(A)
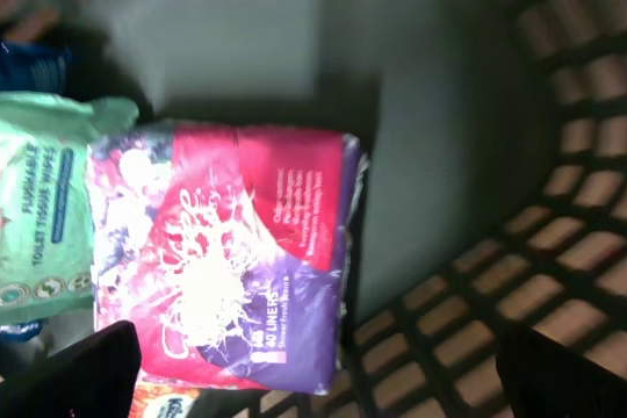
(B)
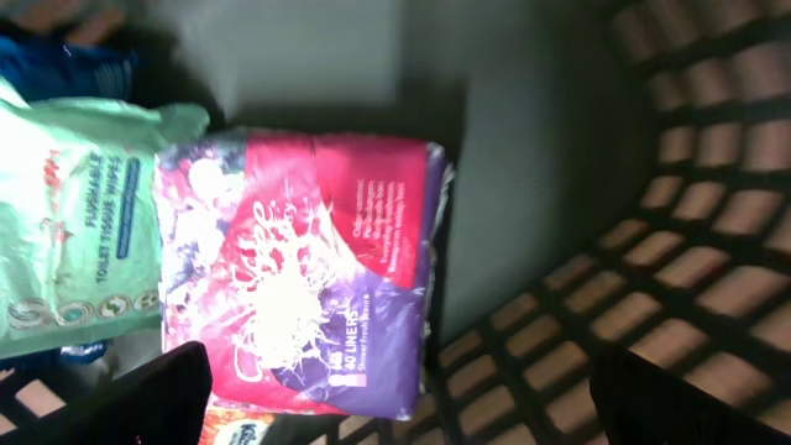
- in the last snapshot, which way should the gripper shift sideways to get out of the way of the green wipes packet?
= right
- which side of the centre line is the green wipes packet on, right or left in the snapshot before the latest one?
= left
